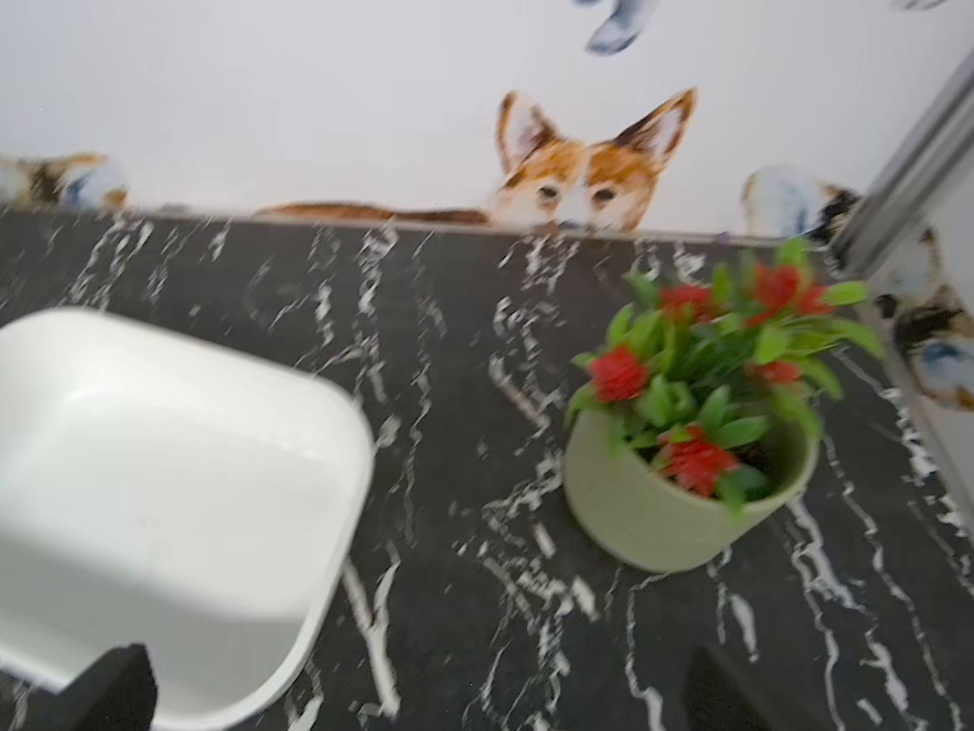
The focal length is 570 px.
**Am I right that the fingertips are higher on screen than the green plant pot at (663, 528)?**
No.

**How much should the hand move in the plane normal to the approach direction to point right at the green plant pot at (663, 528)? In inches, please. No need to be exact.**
The in-plane displacement from the gripper axis to the green plant pot at (663, 528) amounts to 5 inches to the right and 4 inches down.

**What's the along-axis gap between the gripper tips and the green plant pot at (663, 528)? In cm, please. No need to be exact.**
Moving straight along its axis, the tool tip reaches the level of the green plant pot at (663, 528) after 15 centimetres.

